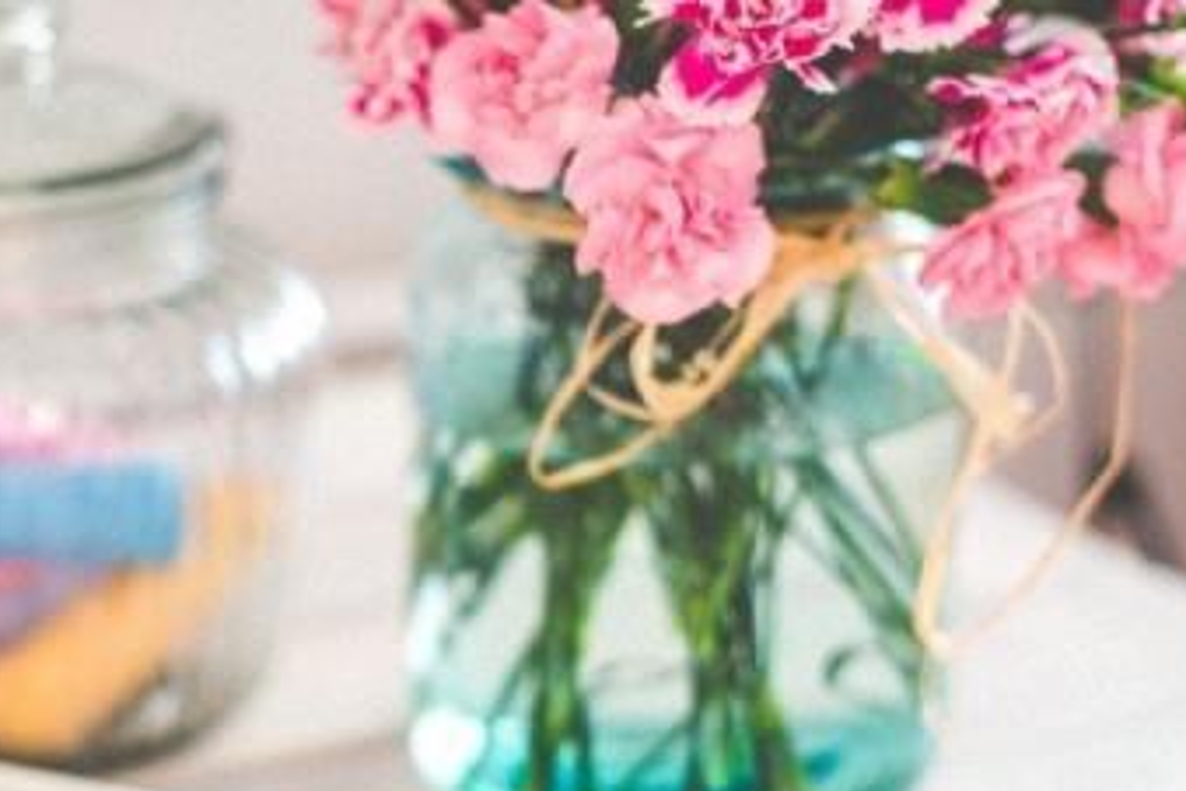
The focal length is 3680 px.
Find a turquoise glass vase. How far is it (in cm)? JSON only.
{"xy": [666, 568], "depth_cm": 76.2}
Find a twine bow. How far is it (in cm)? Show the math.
Location: (750, 334)
Endpoints: (470, 194), (1121, 474)
Size in pixels = sqrt((1121 - 470)^2 + (474 - 194)^2) = 709 px
Actual size ≈ 14.1 cm
Depth = focal length * actual size / size in pixels = 3680 * 14.1 / 709 = 73.2 cm
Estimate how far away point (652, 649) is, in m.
0.774
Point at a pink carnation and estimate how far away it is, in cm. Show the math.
Location: (669, 211)
Endpoints: (624, 103), (711, 302)
Size in pixels = sqrt((711 - 624)^2 + (302 - 103)^2) = 217 px
Actual size ≈ 4.0 cm
Depth = focal length * actual size / size in pixels = 3680 * 4.0 / 217 = 67.8 cm
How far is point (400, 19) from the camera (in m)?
0.699
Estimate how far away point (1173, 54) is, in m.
0.710
